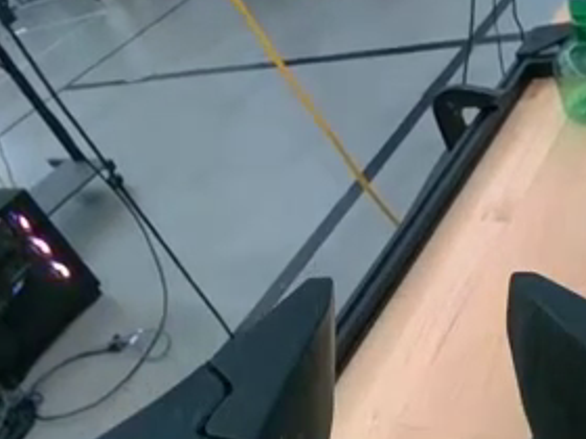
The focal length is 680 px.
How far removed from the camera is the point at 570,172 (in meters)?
0.564

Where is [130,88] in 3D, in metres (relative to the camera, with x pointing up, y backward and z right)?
(0.880, -4.606, -1.075)

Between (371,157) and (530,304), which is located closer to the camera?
(530,304)

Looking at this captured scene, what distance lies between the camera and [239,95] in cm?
365.9

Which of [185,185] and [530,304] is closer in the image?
[530,304]

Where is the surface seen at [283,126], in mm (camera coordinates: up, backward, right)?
(428, -3101, -37)

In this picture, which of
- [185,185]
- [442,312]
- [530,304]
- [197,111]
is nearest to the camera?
[530,304]

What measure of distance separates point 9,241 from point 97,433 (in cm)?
78.7

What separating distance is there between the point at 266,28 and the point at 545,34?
3847 mm

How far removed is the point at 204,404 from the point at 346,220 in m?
2.213

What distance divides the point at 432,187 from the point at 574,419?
540 mm

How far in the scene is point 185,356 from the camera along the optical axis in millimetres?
2095

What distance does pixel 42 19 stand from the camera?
6492mm

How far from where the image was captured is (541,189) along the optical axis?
56.4 centimetres

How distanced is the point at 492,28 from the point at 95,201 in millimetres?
2042

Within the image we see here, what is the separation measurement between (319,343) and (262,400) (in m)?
0.020

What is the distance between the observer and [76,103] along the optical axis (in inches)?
192.60

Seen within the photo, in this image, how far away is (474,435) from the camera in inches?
16.31

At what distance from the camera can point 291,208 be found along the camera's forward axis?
8.190 ft

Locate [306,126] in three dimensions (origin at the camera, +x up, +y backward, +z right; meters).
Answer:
(0.415, -3.001, 0.066)

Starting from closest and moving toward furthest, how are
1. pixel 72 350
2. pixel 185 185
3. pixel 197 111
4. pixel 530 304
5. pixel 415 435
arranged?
pixel 530 304
pixel 415 435
pixel 72 350
pixel 185 185
pixel 197 111

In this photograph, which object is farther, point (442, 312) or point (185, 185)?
point (185, 185)

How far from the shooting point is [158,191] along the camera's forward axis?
3.130 metres
